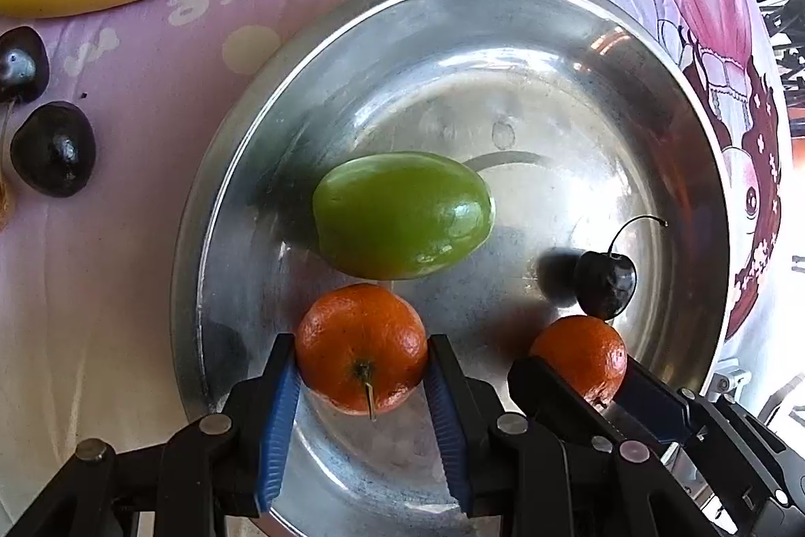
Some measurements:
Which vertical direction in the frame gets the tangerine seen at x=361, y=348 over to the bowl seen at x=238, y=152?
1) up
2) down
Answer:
1
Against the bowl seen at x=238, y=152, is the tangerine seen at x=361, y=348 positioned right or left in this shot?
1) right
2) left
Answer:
1
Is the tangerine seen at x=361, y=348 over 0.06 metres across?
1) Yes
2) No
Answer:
2
